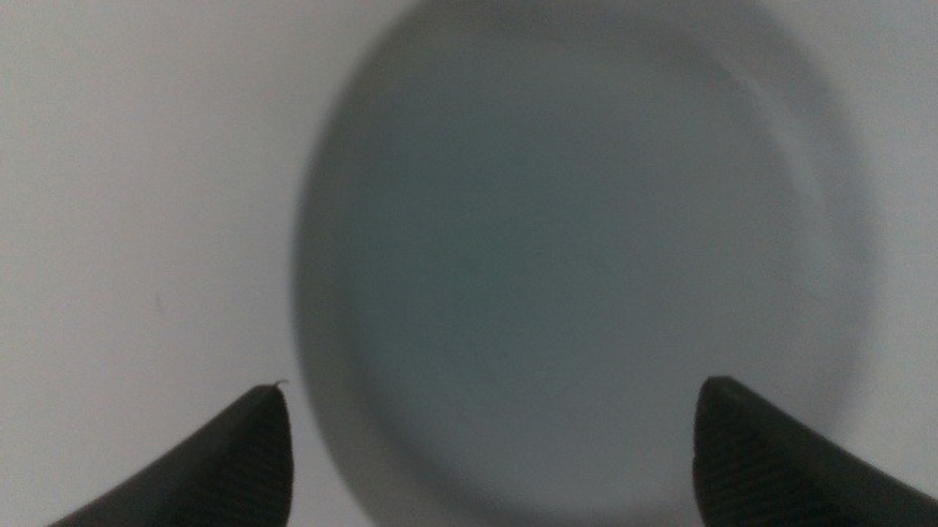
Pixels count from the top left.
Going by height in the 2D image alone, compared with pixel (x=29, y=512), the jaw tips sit higher.
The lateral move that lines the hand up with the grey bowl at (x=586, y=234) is 0.034 metres to the right.
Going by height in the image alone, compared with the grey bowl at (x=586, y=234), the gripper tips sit lower.
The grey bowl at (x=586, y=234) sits 0.212 metres from the camera.
